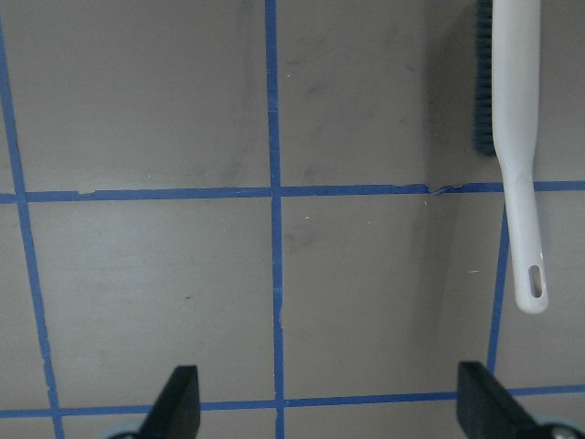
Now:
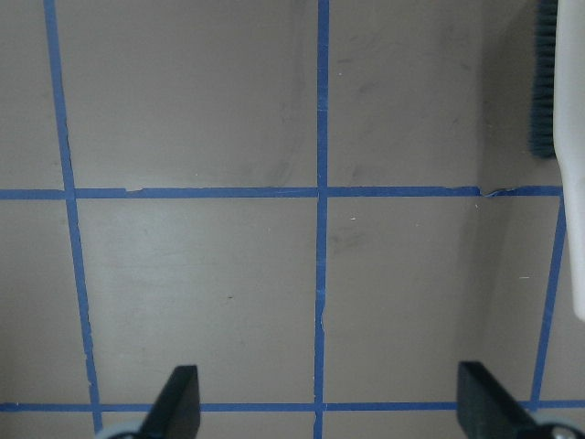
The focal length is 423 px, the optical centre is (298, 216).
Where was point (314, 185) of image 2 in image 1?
[268, 184]
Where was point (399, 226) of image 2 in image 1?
[352, 223]
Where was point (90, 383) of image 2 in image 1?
[48, 388]
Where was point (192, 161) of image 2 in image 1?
[145, 163]
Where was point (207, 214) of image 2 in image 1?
[162, 215]
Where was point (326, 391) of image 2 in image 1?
[287, 388]
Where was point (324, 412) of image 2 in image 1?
[286, 409]
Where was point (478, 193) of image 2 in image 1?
[427, 190]
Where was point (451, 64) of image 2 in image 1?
[396, 66]
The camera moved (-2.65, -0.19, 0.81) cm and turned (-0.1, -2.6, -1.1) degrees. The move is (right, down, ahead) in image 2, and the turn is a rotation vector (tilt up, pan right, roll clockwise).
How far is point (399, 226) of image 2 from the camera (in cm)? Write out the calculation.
In image 1: (352, 223)
Lens distortion: small
With the camera's turn undone = (352, 223) rotated by (0.1, 2.6, 1.1) degrees = (371, 224)
Shift in x = 371 − 399 = -28 px
Pixels from centre = 371 − 298 = 73 px
Depth = (focal length × move right − pixels from centre × move ahead) ÷ shift = (423 × (-2.65) − 73 × 0.81) ÷ (-28) = (-1120.95 − 59.13) ÷ (-28) = -1180.08 ÷ (-28) = 42.1 cm
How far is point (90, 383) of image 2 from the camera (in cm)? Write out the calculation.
In image 1: (48, 388)
Lens distortion: small
With the camera's turn undone = (48, 388) rotated by (0.1, 2.6, 1.1) degrees = (70, 378)
Shift in x = 70 − 90 = -20 px
Pixels from centre = 70 − 298 = -228 px
Depth = (focal length × move right − pixels from centre × move ahead) ÷ shift = (423 × (-2.65) − (-228) × 0.81) ÷ (-20) = (-1120.95 − (-184.68)) ÷ (-20) = -936.27 ÷ (-20) = 46.8 cm
